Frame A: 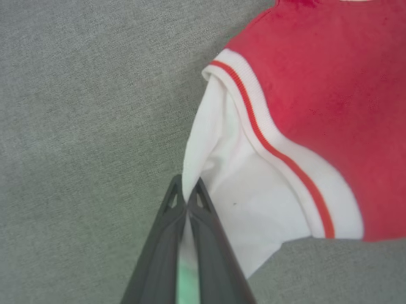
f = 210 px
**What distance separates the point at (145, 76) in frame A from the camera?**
~0.137 meters.

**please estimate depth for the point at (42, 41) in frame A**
~0.138 meters.

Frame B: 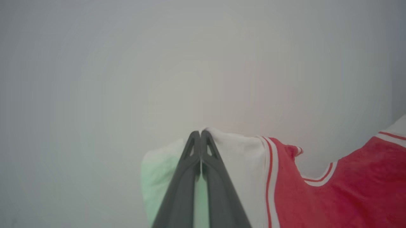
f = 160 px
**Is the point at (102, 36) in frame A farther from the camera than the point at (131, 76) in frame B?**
No.

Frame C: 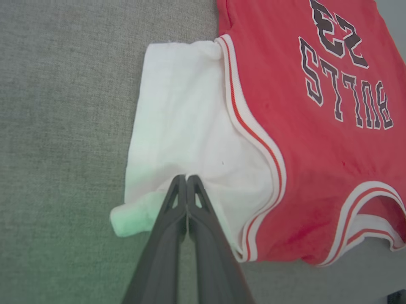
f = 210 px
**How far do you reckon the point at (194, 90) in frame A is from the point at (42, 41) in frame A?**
~0.119 meters.

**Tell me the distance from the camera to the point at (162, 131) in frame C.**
~0.130 meters.

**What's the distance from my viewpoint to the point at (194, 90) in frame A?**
~0.137 meters.

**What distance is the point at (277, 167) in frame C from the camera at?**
~0.137 meters.

